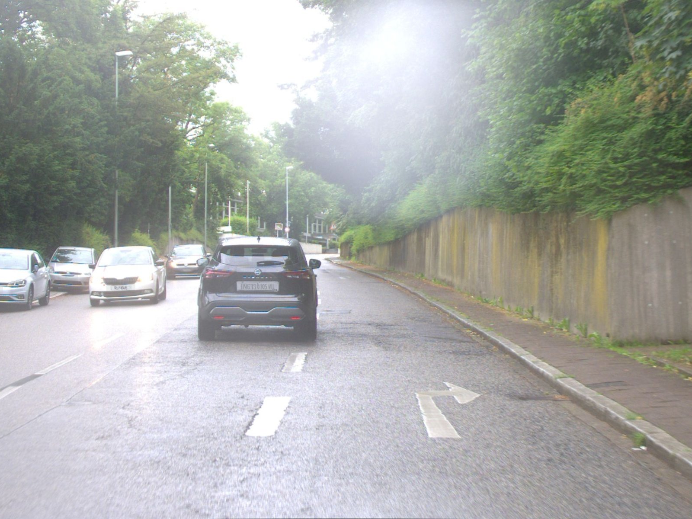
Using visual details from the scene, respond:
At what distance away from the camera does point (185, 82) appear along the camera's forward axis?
77.9 m

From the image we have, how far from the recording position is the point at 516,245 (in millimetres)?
32311

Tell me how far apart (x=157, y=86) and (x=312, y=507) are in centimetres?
6925

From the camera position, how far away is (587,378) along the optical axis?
621 inches

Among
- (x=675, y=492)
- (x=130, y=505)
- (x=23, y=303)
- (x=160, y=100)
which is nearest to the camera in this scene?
(x=130, y=505)

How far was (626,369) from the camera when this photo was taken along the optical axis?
54.3 ft

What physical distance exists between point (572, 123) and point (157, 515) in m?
16.0

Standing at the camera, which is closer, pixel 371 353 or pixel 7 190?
pixel 371 353

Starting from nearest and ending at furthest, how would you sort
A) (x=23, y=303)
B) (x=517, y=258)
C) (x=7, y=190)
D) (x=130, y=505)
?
(x=130, y=505)
(x=517, y=258)
(x=23, y=303)
(x=7, y=190)

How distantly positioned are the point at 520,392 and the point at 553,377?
1282 mm

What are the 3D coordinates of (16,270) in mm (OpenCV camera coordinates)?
(-8018, 267, 35943)

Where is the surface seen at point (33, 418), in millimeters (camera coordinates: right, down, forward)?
(-2677, 1358, 12692)

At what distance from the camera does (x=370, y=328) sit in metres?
26.4

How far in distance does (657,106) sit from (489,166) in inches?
445

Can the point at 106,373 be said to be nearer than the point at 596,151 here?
Yes

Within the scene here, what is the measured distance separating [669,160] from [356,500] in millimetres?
11990

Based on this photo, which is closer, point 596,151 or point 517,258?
point 596,151

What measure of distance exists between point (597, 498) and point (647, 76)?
40.3 feet

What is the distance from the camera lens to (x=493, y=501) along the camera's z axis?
28.9 ft

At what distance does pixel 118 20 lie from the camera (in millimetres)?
71727

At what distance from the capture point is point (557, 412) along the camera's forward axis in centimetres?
1369

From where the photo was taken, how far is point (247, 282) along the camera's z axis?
21669 mm

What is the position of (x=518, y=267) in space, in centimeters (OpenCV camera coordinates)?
(366, 18, 3146)
